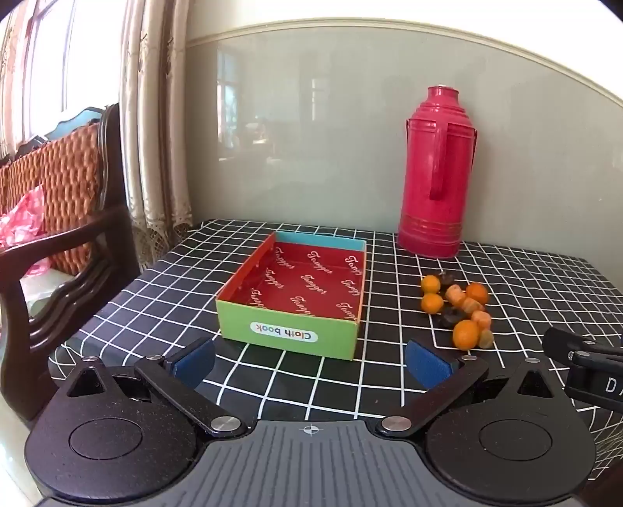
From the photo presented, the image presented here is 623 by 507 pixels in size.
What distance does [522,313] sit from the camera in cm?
38.9

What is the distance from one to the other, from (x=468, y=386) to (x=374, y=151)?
0.67 m

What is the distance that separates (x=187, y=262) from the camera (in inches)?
20.95

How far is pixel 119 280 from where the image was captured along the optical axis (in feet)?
2.43

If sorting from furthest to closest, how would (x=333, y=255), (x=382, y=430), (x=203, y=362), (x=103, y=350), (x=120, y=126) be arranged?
(x=120, y=126)
(x=333, y=255)
(x=103, y=350)
(x=203, y=362)
(x=382, y=430)

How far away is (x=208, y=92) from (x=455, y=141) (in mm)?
635

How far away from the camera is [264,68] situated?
60.8 centimetres

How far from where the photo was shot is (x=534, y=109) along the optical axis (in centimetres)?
49.4

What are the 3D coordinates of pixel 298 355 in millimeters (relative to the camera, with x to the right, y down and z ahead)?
(-15, 101, 327)

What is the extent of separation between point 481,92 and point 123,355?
0.87 m

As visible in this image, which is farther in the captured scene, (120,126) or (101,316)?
(120,126)

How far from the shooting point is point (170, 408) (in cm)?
6.2

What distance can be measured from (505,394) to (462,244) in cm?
67.1

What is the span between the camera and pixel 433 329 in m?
0.37

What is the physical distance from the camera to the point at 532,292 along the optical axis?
1.466 ft

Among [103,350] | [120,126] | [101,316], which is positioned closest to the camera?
[103,350]

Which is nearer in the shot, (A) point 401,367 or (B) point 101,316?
(A) point 401,367

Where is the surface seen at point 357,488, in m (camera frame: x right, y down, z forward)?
(0.008, 0.040, 0.042)

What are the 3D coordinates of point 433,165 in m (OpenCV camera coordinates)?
(0.224, -0.188, 0.477)

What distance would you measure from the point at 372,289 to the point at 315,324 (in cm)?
18.9

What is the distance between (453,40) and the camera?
0.48 m

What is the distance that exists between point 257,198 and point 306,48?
0.42 meters

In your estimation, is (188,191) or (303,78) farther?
(188,191)
